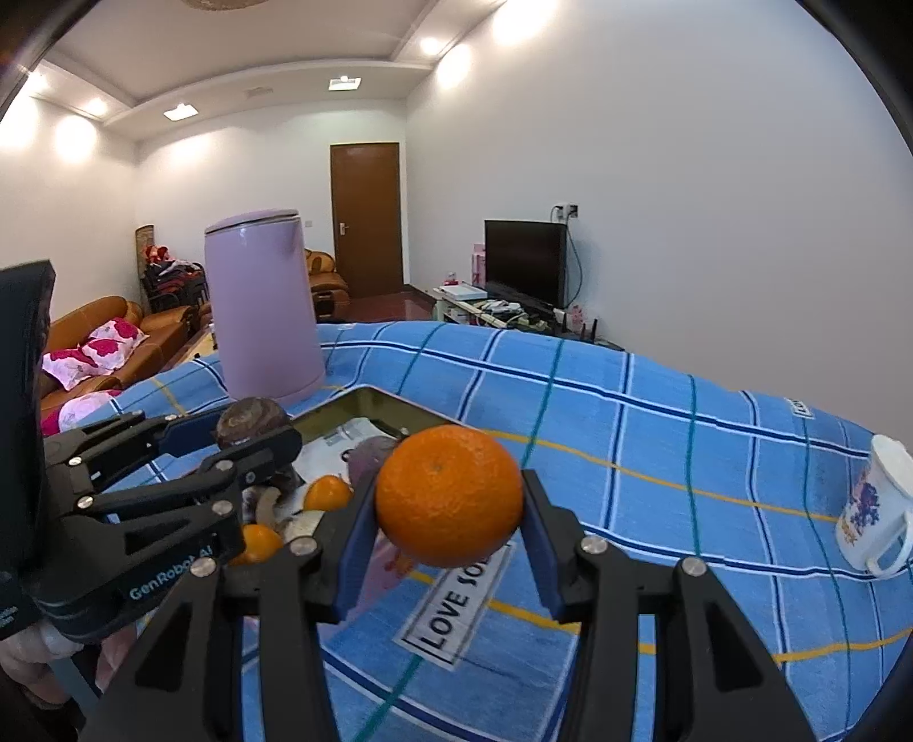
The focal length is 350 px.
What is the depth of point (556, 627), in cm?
15.5
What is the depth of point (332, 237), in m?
3.90
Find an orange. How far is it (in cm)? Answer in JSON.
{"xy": [448, 488], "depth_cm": 9.3}
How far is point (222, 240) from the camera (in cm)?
29.3
